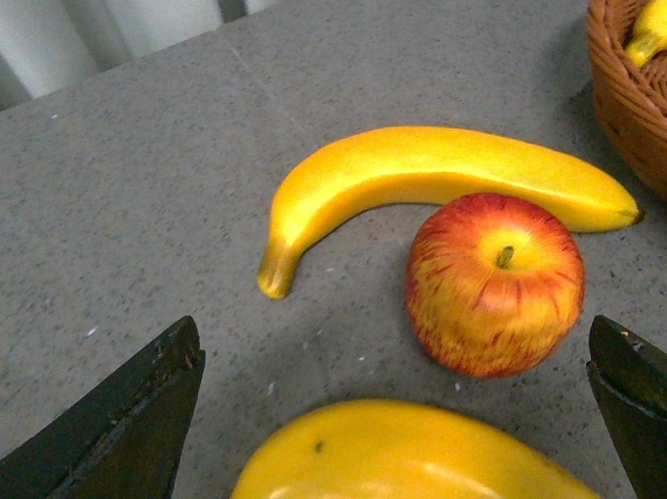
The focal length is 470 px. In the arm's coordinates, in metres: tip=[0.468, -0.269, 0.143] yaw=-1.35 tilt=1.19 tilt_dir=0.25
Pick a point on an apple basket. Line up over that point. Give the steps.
Apple basket: pixel (655, 110)
Where the gripper would land: (375, 426)
Error right in the picture ≈ 0.131 m
Error up in the picture ≈ 0.128 m
Picture right, in the arm's axes = (cos(yaw), sin(yaw)) = (cos(-1.35), sin(-1.35)) = (0.219, -0.976)
Picture up, in the arm's axes = (-sin(yaw), cos(yaw)) = (0.976, 0.219)
Move = error right × picture right + error up × picture up = 0.131 × (0.219, -0.976) + 0.128 × (0.976, 0.219) = (0.154, -0.100) m
Target = tip + move = (0.468, -0.269) + (0.154, -0.100) = (0.622, -0.369) m
Distance to move = √(0.154² + (-0.100)²) = 0.184 m
Lined up to begin with (within 0.02 m)? 0.184 ≥ 0.02, so no
